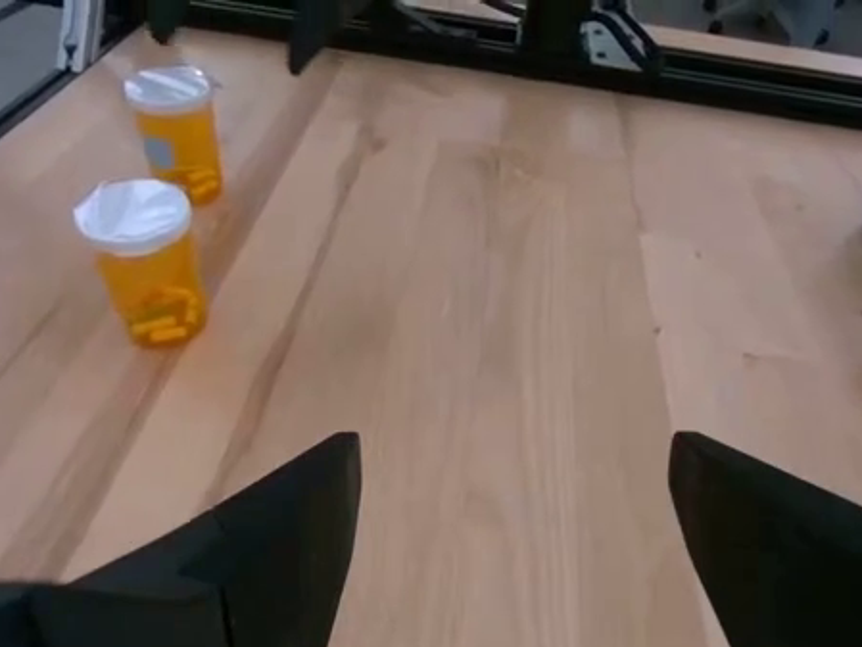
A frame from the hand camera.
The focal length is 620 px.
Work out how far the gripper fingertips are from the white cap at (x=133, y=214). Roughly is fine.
about 22 centimetres
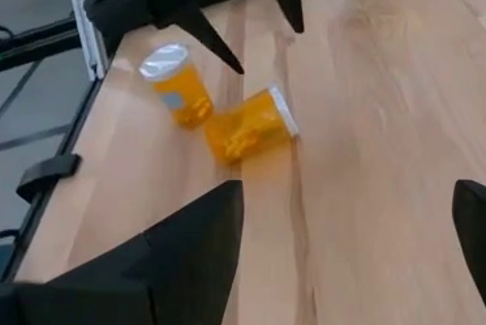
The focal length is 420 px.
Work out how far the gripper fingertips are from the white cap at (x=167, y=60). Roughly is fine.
about 30 centimetres
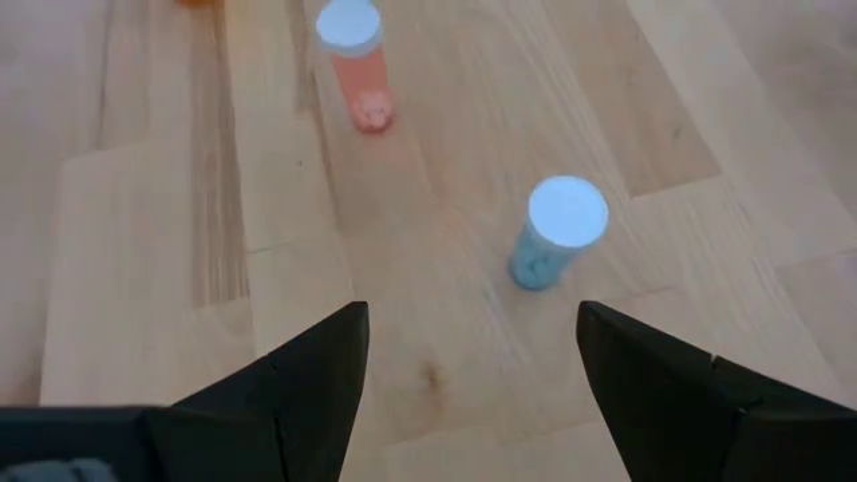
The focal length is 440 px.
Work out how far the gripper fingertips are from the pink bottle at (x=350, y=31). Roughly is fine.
about 13 centimetres
